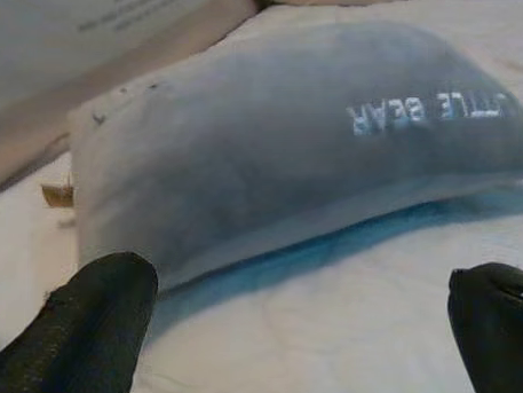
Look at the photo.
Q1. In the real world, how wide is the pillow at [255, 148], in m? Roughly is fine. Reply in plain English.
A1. For the pillow at [255, 148], the width is 0.18 meters.

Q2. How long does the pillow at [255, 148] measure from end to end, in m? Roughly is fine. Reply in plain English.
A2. The longest visible dimension of the pillow at [255, 148] is 0.35 meters.

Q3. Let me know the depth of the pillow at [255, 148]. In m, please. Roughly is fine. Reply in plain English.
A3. Seen from the camera, the pillow at [255, 148] lies at a depth of 0.34 meters.

